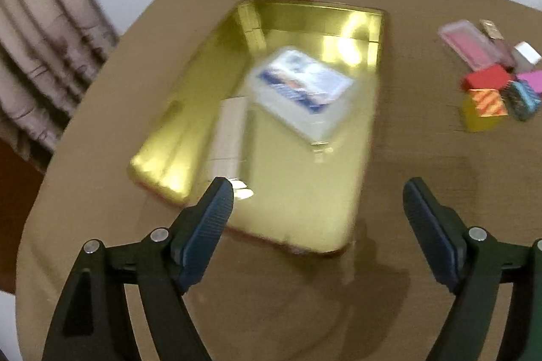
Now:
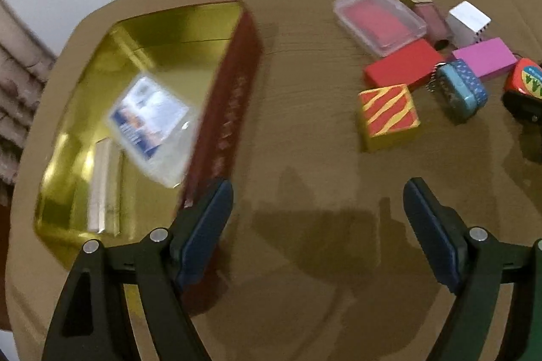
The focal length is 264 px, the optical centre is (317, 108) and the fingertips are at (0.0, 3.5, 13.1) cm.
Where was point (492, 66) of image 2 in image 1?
out of view
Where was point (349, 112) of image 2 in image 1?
[454, 104]
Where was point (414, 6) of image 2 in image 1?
[491, 40]
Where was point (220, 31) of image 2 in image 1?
[365, 30]
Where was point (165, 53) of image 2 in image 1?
[291, 37]
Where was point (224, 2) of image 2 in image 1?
[370, 9]
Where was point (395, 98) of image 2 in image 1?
[492, 97]
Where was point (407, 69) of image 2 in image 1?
[491, 81]
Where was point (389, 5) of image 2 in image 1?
[476, 36]
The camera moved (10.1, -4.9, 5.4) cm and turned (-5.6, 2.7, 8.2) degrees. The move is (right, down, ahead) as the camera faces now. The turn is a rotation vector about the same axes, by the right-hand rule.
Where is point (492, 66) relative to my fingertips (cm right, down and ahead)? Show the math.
Same point in image 1: out of view, so can't triangulate
Depth by eye ~ 17.2 cm
Right of the camera ~ 13.7 cm
Down from the camera ~ -3.3 cm
Offset = (right, down, depth) - fingertips = (13.7, -3.3, 17.2) - (0.0, 3.5, 13.1) = (13.7, -6.8, 4.1) cm
If I closed now, would that point be between the fingertips? no
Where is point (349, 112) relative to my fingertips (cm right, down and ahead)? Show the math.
Same point in image 1: (454, 104)
Lens distortion: too large to triangulate
Depth by eye ~ 19.5 cm
Right of the camera = (x - centre x) * depth / focal length = (349 - 317) * 19.5 / 264 = 2.4 cm
Down from the camera = (y - centre y) * depth / focal length = (112 - 108) * 19.5 / 264 = 0.3 cm
Offset = (right, down, depth) - fingertips = (2.4, 0.3, 19.5) - (0.0, 3.5, 13.1) = (2.4, -3.2, 6.4) cm
If I closed now, would that point be between the fingertips? no
